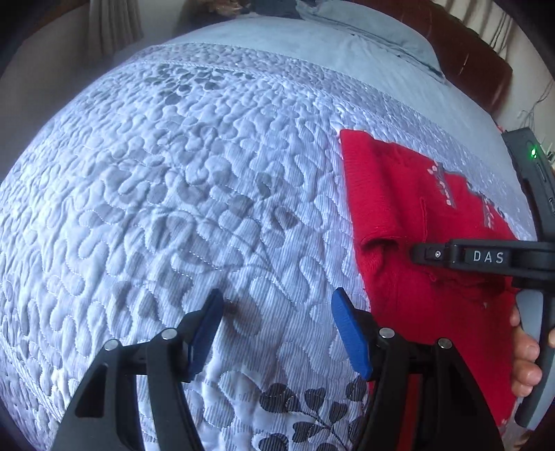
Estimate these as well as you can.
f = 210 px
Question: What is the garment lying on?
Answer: A quilted bedspread

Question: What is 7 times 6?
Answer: 42

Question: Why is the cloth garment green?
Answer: The garment isn't green; it is red.

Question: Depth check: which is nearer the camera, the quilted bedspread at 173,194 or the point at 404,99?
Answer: The quilted bedspread at 173,194

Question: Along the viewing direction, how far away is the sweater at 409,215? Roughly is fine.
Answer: About 18 cm

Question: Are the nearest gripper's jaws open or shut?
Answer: Open

